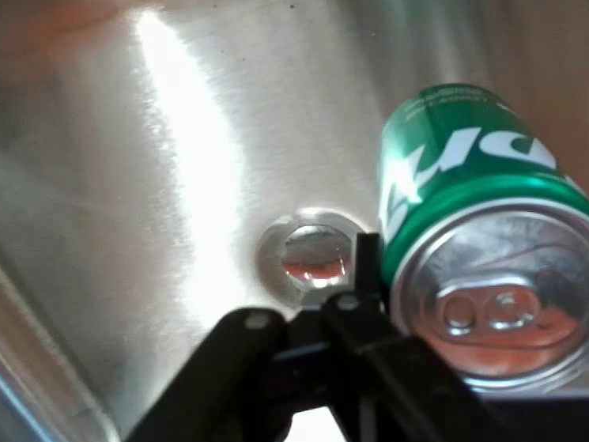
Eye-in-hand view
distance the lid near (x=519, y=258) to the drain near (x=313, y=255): 7.2 in.
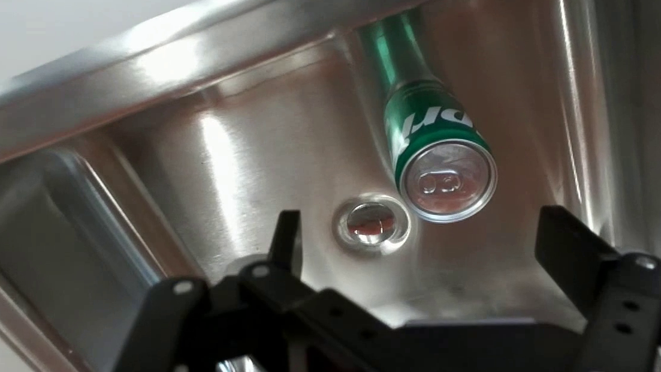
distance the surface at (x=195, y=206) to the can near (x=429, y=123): 8.3 in.
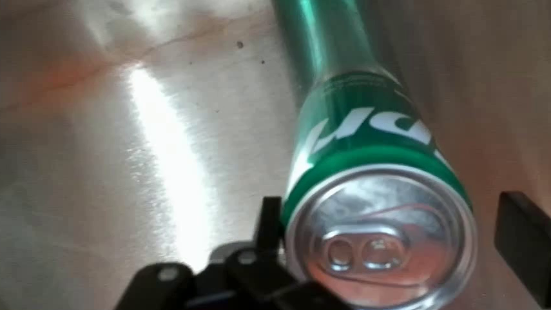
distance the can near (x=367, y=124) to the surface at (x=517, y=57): 3.7 in.
